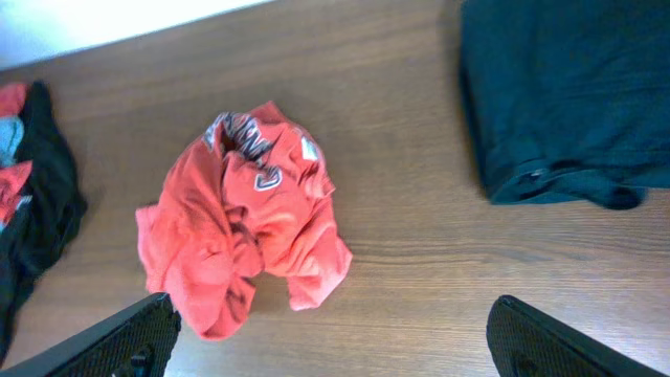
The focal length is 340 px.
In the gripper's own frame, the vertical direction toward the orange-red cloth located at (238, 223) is down.
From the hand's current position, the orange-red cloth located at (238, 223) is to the left.
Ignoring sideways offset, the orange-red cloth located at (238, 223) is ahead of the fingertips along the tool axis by 287 millimeters.
